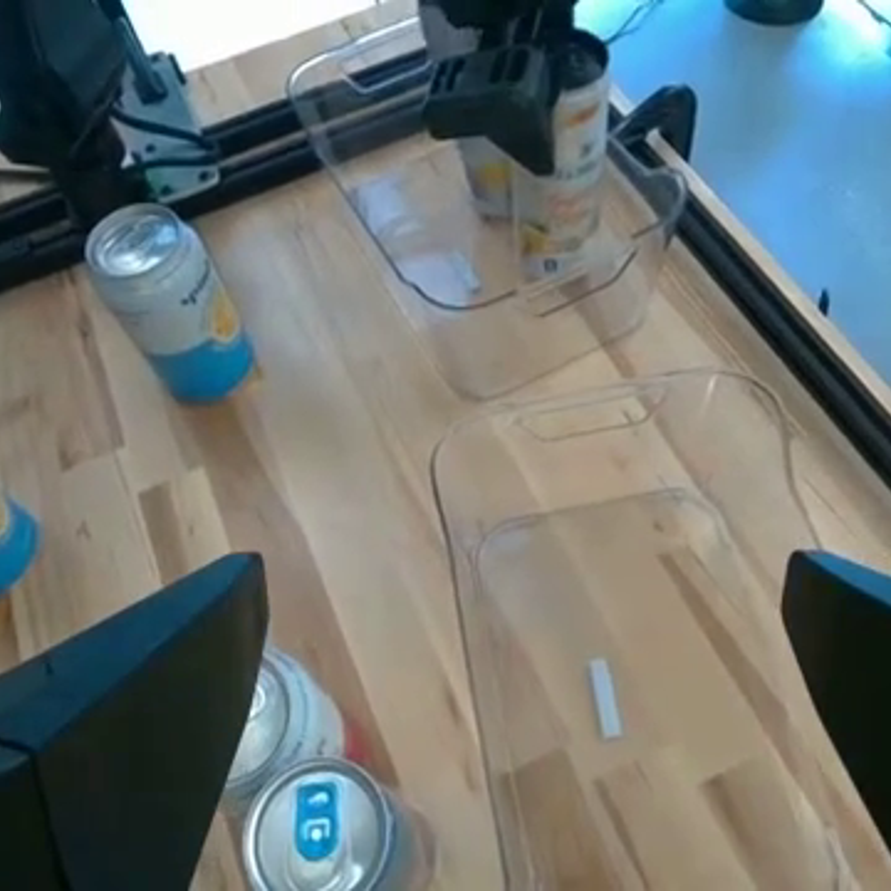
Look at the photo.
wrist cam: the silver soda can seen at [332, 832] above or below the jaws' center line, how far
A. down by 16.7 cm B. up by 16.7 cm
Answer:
A
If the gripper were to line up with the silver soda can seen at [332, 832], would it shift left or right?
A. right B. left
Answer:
B
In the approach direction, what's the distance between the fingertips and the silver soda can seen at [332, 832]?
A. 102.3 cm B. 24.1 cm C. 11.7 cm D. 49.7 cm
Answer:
C
